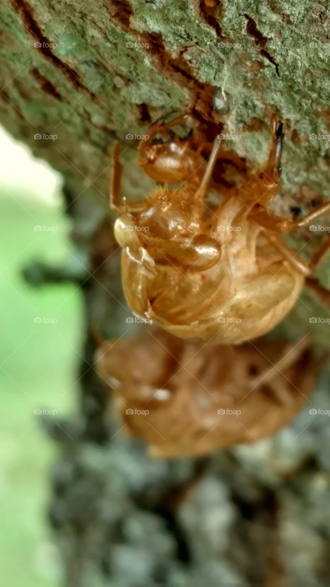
Prompt: Please report the distance between the lens and the brown insect shell at (202, 390). Give it in centimeters.
Response: 7.5 cm

Prompt: Which is farther out, point (137, 252) or point (329, 457)?
Response: point (329, 457)

Prompt: Find the distance between point (216, 48) and the camera. Give it in centimeters.
Response: 5.2 cm

